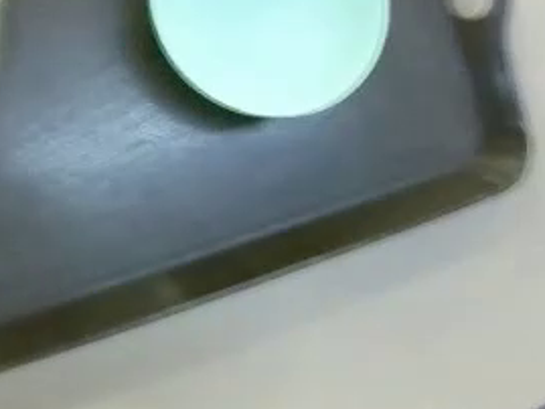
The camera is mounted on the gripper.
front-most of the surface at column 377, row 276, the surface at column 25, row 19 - the surface at column 25, row 19
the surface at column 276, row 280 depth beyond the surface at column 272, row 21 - 6 cm
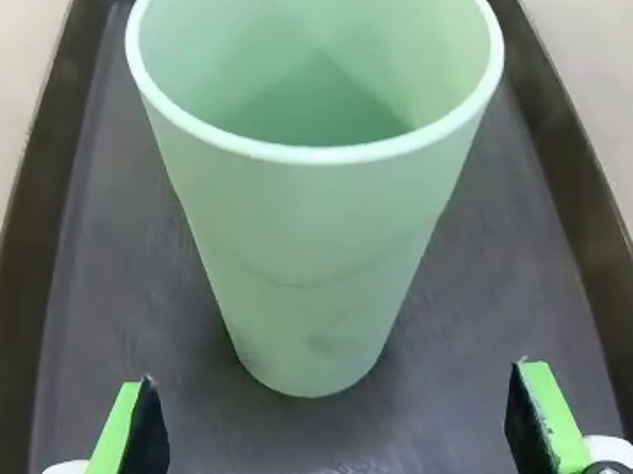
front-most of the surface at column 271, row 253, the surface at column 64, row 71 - the surface at column 271, row 253
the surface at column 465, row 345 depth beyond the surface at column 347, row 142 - 5 cm
